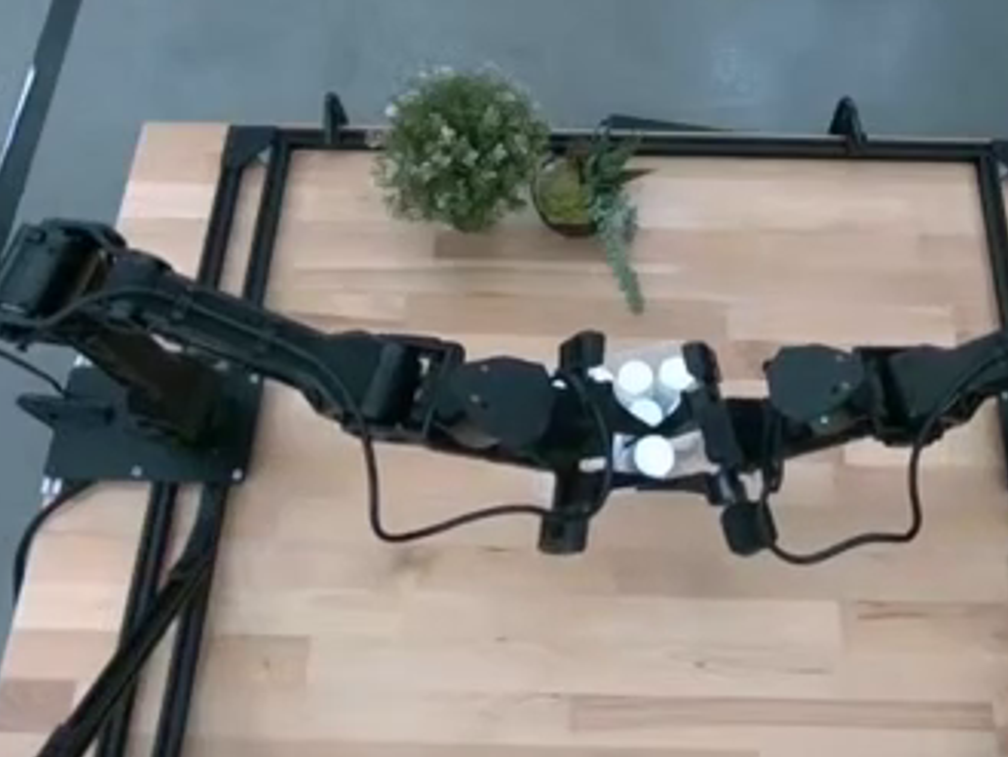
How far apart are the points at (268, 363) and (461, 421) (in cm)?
14.3
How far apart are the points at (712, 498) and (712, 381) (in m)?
0.104
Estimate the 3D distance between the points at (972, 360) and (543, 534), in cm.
36.7
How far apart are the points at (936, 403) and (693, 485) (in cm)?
21.5
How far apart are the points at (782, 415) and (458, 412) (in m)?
0.285
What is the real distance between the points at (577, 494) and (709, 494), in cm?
12.3
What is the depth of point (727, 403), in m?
0.791
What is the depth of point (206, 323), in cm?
68.1
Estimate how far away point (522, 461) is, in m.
0.777
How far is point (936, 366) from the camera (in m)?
0.787
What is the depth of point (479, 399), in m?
0.679
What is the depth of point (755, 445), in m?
0.801
